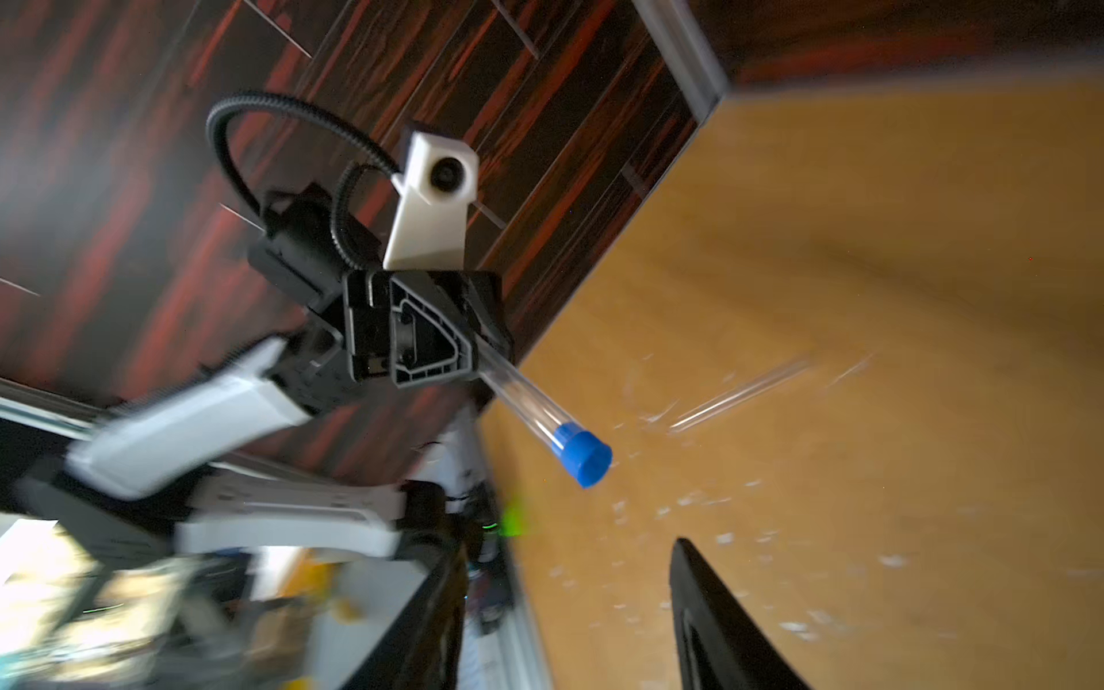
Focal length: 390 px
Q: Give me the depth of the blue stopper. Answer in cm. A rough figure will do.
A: 14 centimetres
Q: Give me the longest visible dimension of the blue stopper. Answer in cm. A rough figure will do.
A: 2 centimetres
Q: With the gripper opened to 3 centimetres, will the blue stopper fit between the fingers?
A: Yes
